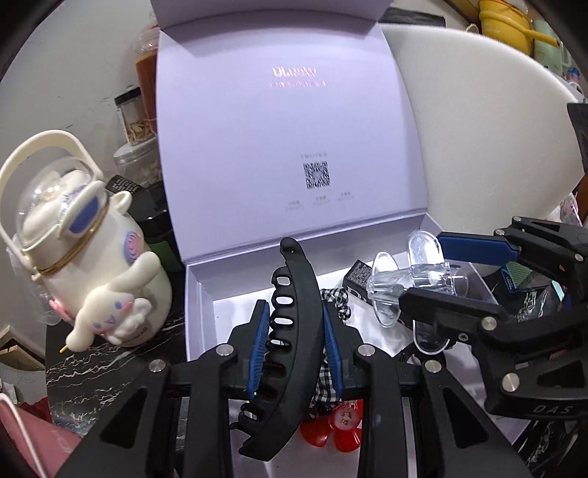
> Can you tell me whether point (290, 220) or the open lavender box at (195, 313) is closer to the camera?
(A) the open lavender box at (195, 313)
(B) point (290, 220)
A
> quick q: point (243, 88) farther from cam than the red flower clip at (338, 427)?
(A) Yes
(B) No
A
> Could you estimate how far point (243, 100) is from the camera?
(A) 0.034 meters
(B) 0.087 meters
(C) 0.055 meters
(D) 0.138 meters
D
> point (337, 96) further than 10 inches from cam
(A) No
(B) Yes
A
